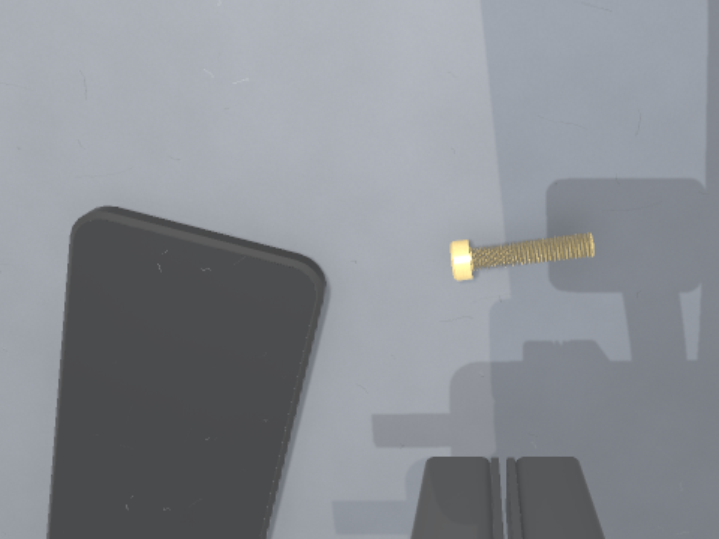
camera to the bolt at (517,252) distance pls
Reply in plain English.
=> Somewhere near 19.3 cm.
I'd like the distance from the camera to the phone at (174,403). Reply in plain English.
=> I'd estimate 23.2 cm.
Given the surface at (309,226) and the surface at (48,517), return the one farther from the camera. Reply in plain English.
=> It would be the surface at (48,517).
Can you tell how far the surface at (285,370) is from the camera? Reply in plain English.
=> Depth: 22.1 cm.
camera to the surface at (438,235) distance pls
Reply in plain English.
=> That's 20.3 cm.
Is the surface at (102,523) at less than 10 cm from the camera? Answer yes or no.
=> No
I'm wondering how far the phone at (174,403) is from the surface at (309,226). Reply in plain English.
=> Looks like 7.7 cm.
